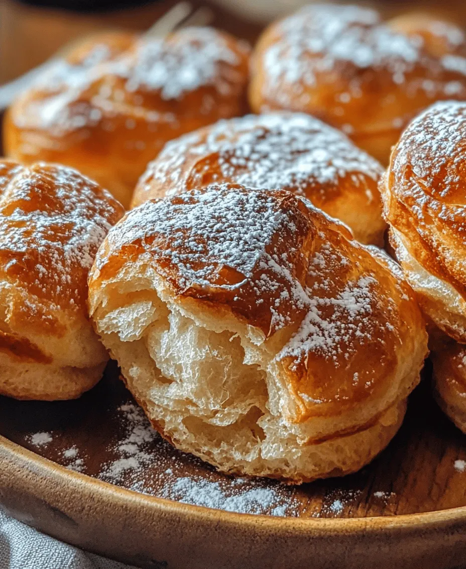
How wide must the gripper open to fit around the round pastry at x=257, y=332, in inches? 3.1
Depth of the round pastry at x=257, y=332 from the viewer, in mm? 232
